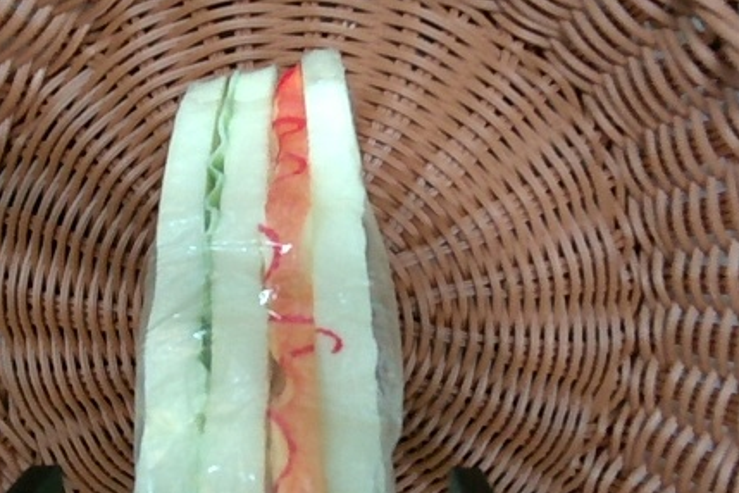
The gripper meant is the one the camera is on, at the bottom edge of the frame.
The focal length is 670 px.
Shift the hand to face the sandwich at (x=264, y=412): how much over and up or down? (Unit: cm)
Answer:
Right: 0.3 centimetres and up: 2.9 centimetres.
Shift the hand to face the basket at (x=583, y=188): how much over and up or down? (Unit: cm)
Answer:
Right: 9.7 centimetres and up: 6.8 centimetres.
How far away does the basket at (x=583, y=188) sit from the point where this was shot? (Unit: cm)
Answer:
20.6 centimetres.
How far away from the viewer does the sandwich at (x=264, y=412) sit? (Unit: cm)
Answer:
13.1 centimetres.
